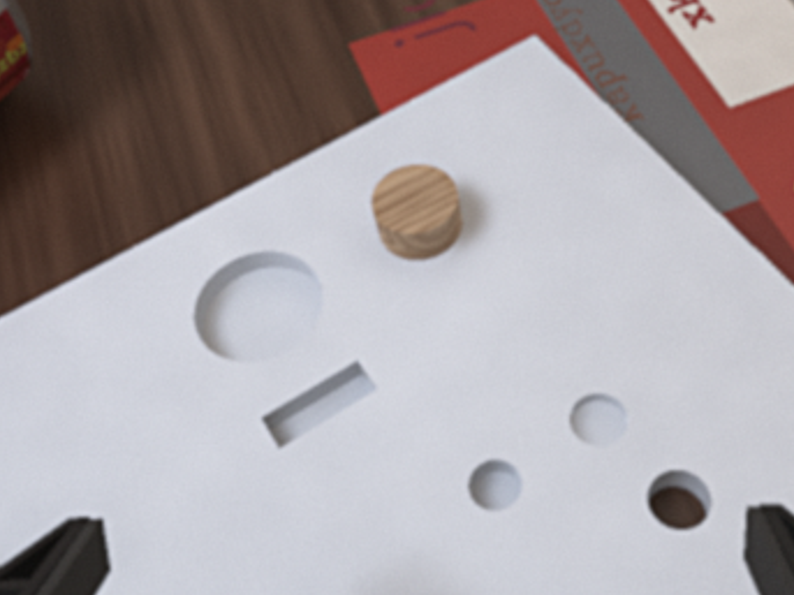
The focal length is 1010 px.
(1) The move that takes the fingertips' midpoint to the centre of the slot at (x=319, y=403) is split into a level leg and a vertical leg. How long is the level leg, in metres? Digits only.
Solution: 0.057
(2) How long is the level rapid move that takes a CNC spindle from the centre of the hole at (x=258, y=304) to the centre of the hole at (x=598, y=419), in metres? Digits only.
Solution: 0.079
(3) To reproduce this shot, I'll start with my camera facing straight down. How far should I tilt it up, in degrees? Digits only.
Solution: 34
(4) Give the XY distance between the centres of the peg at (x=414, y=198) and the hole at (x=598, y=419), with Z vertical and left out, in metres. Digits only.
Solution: 0.063
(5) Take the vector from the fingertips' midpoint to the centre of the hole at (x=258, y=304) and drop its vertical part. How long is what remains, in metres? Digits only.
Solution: 0.087
